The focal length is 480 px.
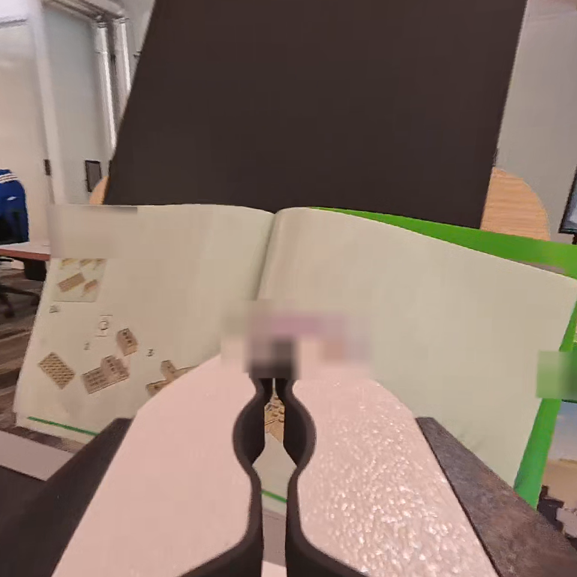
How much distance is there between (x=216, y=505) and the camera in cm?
7.2

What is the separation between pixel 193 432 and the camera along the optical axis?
0.088 m

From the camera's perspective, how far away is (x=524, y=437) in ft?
0.834

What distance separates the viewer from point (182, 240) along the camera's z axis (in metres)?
0.345

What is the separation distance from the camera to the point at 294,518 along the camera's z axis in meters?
0.070

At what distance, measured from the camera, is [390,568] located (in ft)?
0.203

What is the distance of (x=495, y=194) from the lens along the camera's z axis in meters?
0.298

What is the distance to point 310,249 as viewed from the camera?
301 mm

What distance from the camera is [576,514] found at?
30.7 cm
